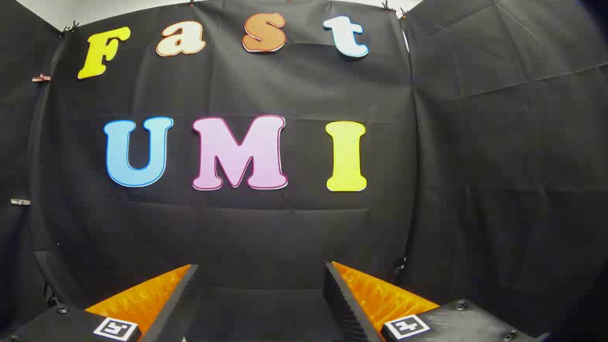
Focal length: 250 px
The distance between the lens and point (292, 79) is 37 inches.
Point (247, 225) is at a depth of 36 inches.
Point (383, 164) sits 39 inches from the camera.
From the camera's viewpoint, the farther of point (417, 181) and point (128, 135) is point (417, 181).
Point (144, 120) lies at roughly 34 inches from the camera.
